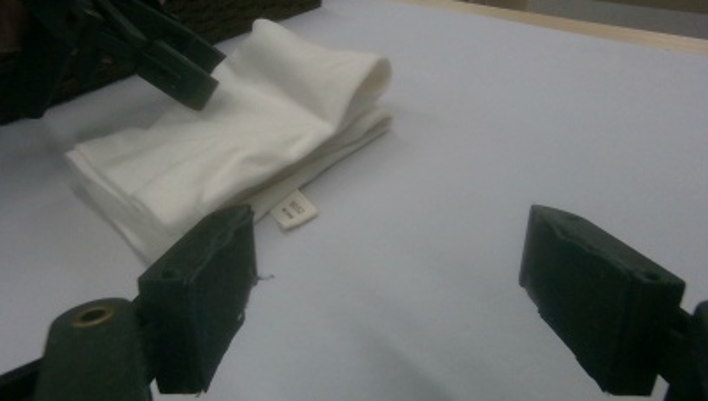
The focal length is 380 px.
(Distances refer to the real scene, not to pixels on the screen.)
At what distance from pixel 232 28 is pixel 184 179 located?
0.319 m

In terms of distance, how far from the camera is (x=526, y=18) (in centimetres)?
45.7

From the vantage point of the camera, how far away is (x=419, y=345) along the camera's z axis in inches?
6.01

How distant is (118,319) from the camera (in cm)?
6.1

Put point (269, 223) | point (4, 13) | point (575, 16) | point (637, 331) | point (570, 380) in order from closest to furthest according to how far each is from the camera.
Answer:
point (637, 331)
point (570, 380)
point (269, 223)
point (4, 13)
point (575, 16)

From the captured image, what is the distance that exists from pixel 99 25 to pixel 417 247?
0.704 feet

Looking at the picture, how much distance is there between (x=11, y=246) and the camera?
21.9cm

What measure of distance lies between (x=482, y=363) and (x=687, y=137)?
0.674 feet

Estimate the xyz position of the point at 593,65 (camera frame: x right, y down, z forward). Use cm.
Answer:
(19.9, -11.2, 31.4)

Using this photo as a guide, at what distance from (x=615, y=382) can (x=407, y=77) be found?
29.4 centimetres

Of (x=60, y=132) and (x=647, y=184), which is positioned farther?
(x=60, y=132)

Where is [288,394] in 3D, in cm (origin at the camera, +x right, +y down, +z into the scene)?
(-2.5, 7.4, 14.3)

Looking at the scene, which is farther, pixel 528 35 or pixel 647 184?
pixel 528 35

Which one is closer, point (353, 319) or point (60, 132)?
point (353, 319)

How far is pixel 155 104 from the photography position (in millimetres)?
336

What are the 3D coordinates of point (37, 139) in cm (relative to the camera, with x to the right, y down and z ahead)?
(-25.8, -5.0, 30.9)

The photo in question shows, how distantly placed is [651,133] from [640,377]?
23.0cm

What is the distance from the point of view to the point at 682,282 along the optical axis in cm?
6.4

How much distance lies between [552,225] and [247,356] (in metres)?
0.128

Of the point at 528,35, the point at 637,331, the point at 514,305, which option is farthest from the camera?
the point at 528,35

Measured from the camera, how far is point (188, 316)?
6.5 cm

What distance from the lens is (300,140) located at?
213 mm

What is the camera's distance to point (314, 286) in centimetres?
17.9
